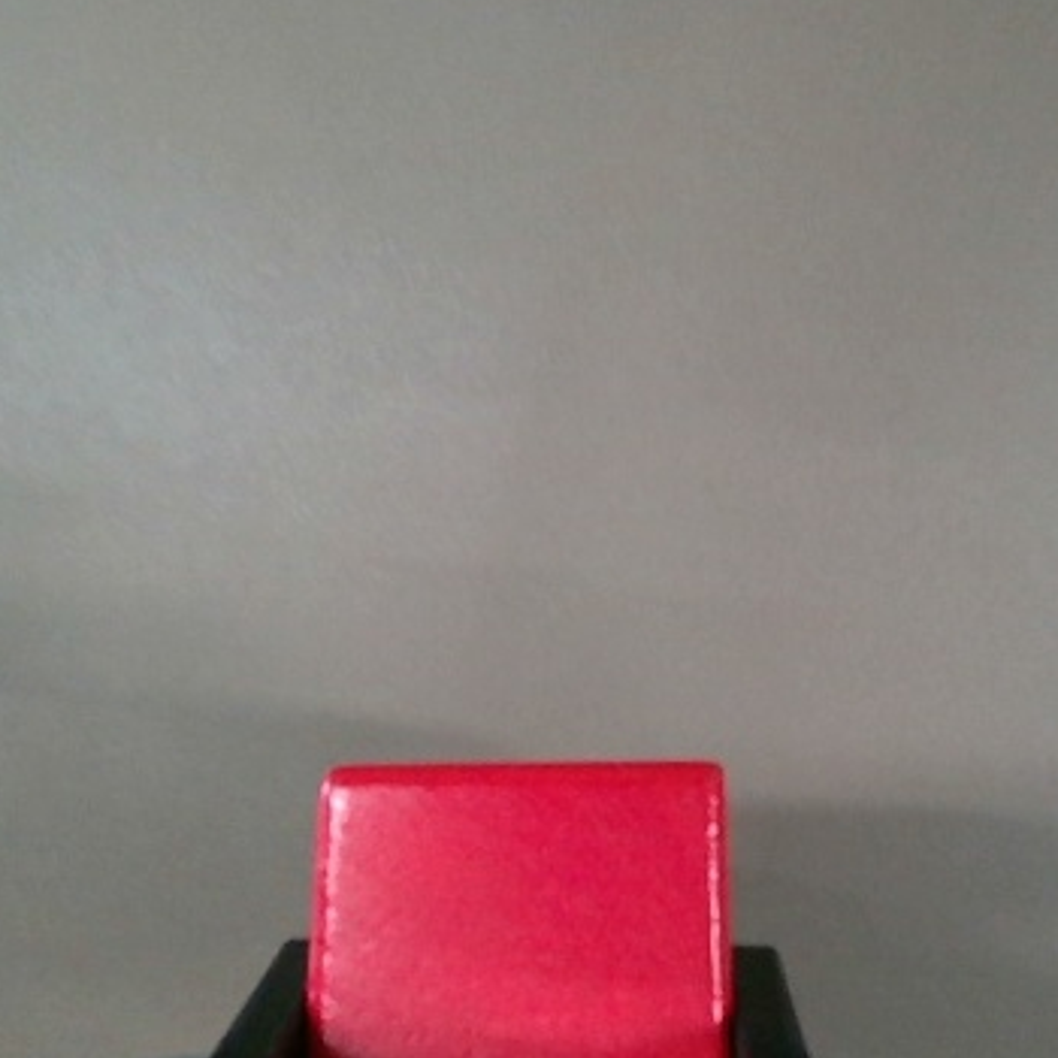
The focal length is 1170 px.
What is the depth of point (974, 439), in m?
0.26
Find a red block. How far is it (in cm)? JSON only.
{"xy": [518, 989], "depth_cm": 13.2}
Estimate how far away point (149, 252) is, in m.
0.27
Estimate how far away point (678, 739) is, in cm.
26.4
